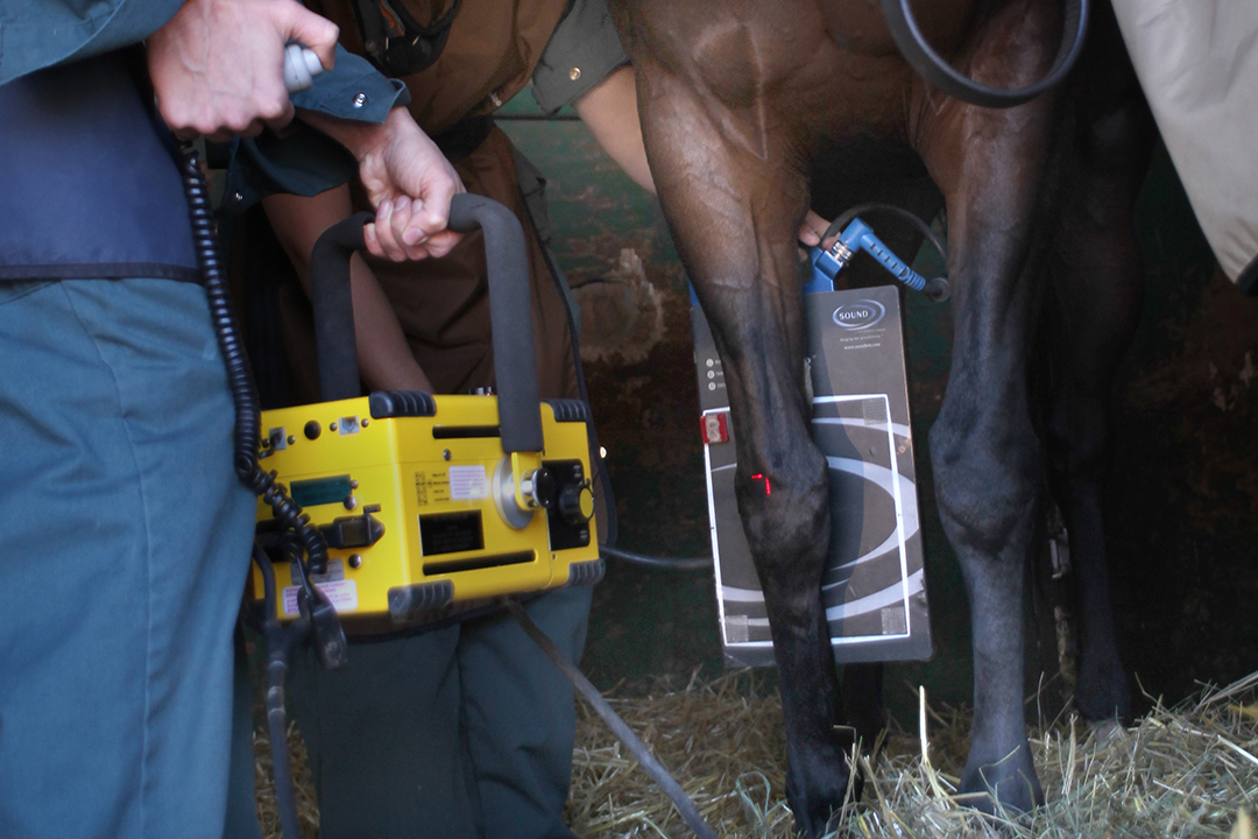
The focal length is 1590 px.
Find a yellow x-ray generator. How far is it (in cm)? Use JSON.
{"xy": [430, 462], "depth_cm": 151.7}
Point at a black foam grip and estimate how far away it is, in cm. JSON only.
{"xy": [507, 318], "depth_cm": 157.4}
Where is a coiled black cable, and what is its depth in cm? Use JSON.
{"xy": [239, 369], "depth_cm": 142.1}
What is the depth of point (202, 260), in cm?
140.7
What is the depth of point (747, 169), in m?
1.810
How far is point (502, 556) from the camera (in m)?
1.578
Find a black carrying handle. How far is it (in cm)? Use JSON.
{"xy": [500, 314], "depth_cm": 157.5}
